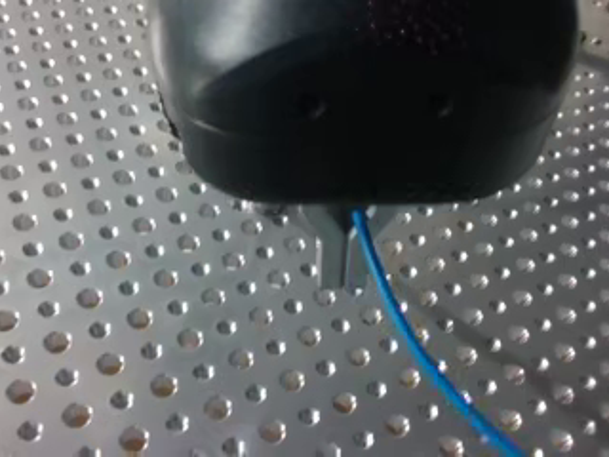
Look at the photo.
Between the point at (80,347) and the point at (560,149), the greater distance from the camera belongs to the point at (560,149).
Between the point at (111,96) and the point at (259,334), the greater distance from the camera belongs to the point at (111,96).
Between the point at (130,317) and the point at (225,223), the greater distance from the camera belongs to the point at (225,223).
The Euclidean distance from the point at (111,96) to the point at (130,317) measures 125 millimeters.
